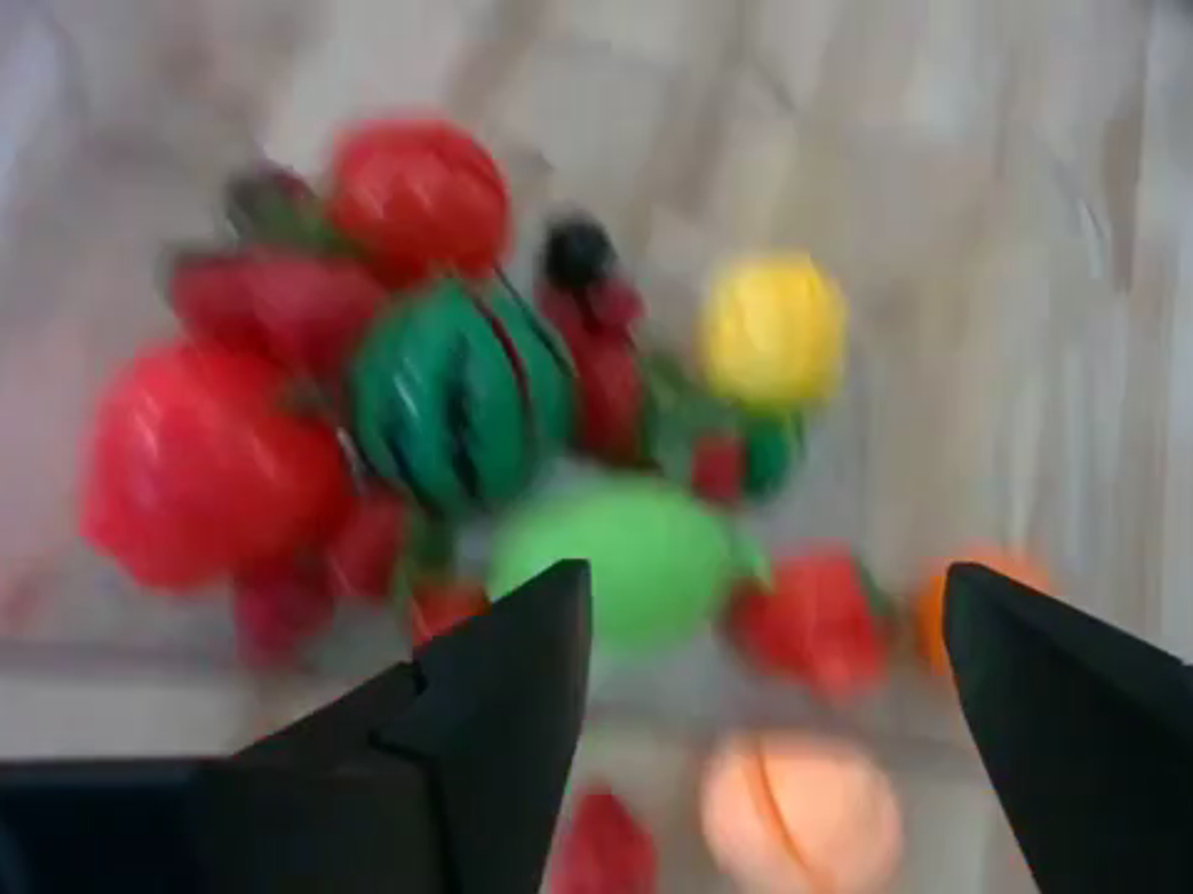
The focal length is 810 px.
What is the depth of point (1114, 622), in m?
0.329
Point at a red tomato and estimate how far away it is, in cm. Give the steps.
Pixel: (212, 470)
Edge pixels: (165, 347), (237, 566)
Size in pixels = √((237 - 165)² + (566 - 347)²) = 231 px
True size ≈ 5.6 cm
Distance from the camera = focal length × true size / size in pixels = 810 × 5.6 / 231 = 19.6 cm
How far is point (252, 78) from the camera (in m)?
0.265
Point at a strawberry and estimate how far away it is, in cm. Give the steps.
Pixel: (274, 301)
Edge pixels: (175, 270), (365, 328)
Size in pixels = √((365 - 175)² + (328 - 270)²) = 199 px
True size ≈ 5.1 cm
Distance from the camera = focal length × true size / size in pixels = 810 × 5.1 / 199 = 20.8 cm
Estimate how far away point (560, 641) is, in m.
0.087
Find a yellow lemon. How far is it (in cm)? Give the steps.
Pixel: (776, 309)
Edge pixels: (775, 257), (775, 408)
Size in pixels = 408 - 257 = 151 px
True size ≈ 5.1 cm
Distance from the camera = focal length × true size / size in pixels = 810 × 5.1 / 151 = 27.4 cm
